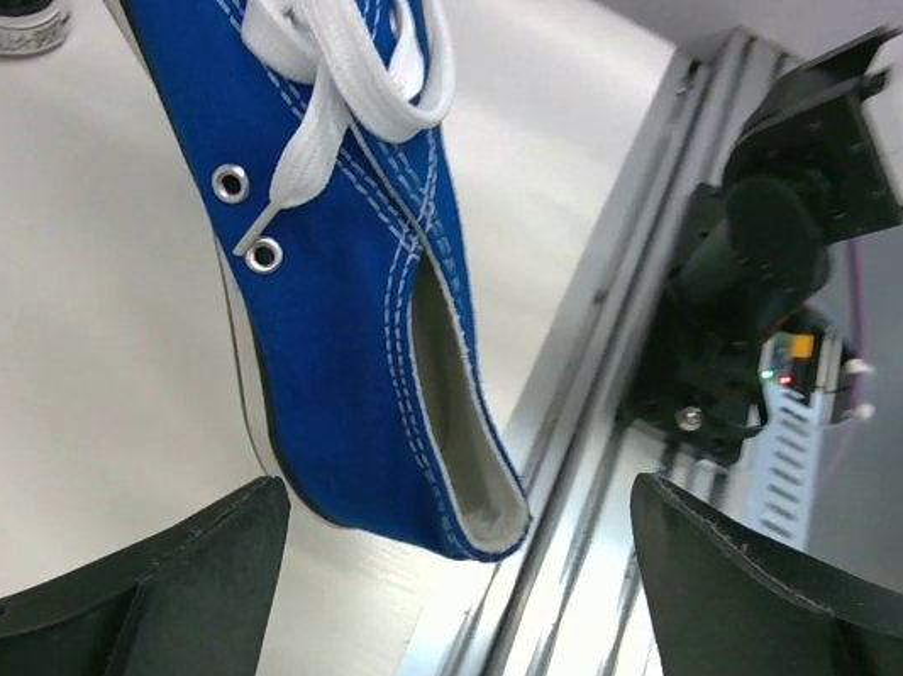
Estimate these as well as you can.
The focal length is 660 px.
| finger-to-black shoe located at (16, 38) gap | 14 in |
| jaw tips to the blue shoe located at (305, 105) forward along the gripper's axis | 2 in |
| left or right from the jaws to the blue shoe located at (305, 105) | left |
